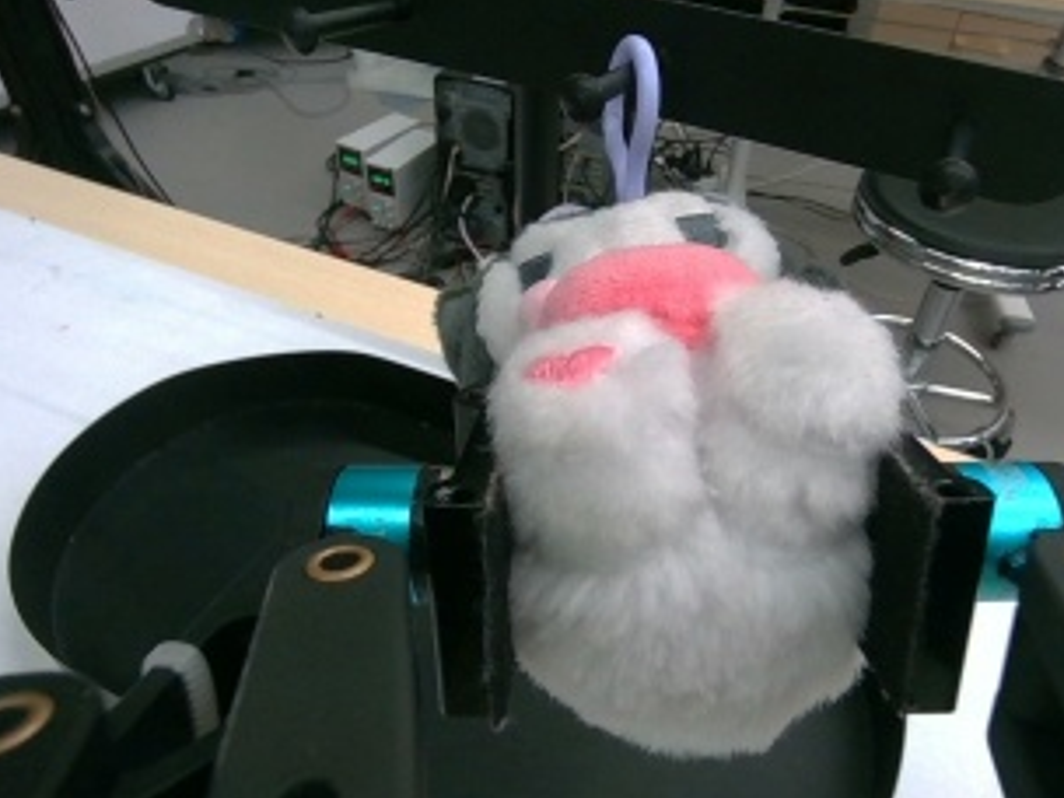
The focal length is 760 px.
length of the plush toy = 7.3 cm.
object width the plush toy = 4.4 cm.
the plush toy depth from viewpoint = 8.6 cm.
